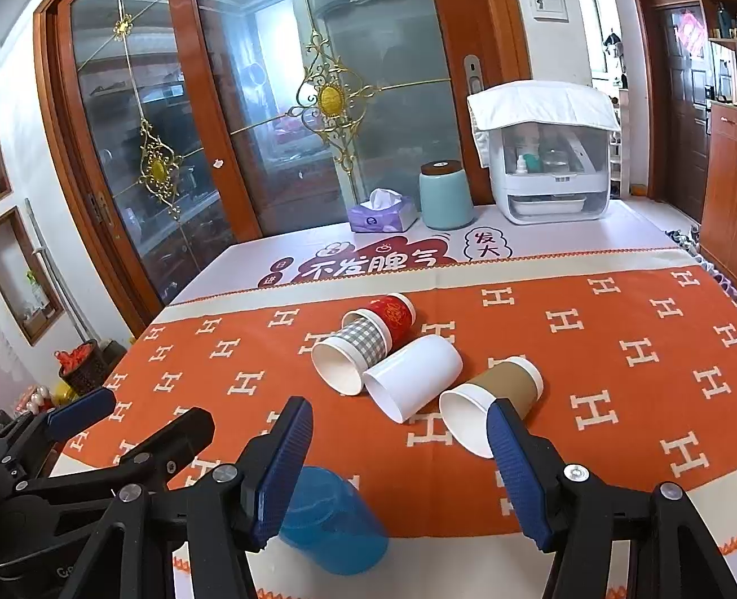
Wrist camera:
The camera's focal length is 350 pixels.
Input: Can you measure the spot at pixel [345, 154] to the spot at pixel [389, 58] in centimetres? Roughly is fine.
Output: About 27 centimetres.
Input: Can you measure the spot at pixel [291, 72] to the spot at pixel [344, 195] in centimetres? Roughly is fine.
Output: About 37 centimetres.
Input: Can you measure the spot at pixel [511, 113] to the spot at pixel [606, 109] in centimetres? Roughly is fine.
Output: About 21 centimetres.
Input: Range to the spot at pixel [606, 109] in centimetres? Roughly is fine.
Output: About 48 centimetres.
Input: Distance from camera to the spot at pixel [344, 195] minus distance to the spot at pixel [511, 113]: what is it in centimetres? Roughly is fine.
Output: About 38 centimetres.
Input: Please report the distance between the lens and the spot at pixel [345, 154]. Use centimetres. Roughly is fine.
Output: About 84 centimetres.
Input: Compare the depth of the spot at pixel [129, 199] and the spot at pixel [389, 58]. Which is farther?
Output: The spot at pixel [129, 199].
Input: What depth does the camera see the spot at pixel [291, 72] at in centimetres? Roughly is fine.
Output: About 72 centimetres.
